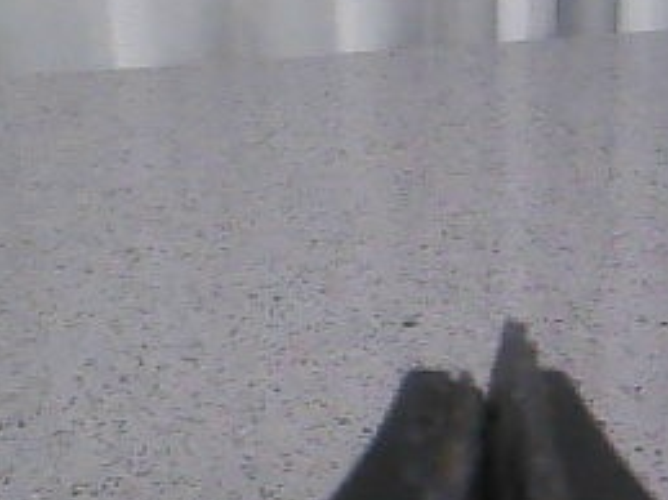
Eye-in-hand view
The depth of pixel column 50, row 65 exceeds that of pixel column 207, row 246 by 237 mm.
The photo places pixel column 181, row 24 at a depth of 784 mm.
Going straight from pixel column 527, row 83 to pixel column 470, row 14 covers 111 mm.
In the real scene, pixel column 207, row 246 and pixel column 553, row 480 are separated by 469 mm, point to point.
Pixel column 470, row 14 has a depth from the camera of 818 mm.
